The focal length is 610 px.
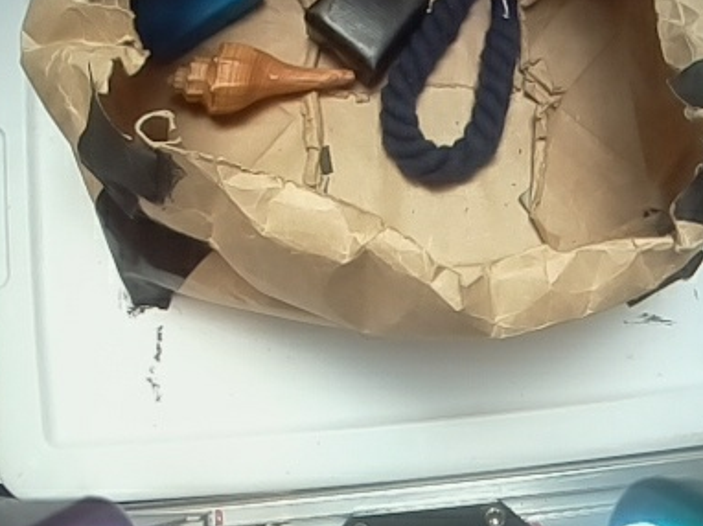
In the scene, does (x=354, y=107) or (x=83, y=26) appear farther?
(x=354, y=107)

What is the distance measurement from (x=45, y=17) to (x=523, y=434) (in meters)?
0.28

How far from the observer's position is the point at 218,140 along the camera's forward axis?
12.59 inches

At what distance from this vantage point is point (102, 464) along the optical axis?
11.86 inches

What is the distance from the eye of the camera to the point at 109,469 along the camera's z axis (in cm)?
30.1

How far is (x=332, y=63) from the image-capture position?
1.065 feet

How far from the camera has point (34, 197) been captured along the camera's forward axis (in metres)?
0.33

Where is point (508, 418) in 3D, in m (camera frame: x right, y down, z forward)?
(0.079, 0.078, 0.299)

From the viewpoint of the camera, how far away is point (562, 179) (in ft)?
1.03

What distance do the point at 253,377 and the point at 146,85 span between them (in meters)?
0.16

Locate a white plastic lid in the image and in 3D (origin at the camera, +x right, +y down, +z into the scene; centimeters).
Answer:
(407,396), at (2.8, 6.7, 30.2)

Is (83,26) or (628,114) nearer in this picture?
(83,26)

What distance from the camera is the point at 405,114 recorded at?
1.036 feet

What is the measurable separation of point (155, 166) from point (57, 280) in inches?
6.20

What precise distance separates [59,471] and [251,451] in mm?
101

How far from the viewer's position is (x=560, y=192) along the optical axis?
313 mm

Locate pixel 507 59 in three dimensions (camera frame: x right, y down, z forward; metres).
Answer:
(0.079, -0.104, 0.316)
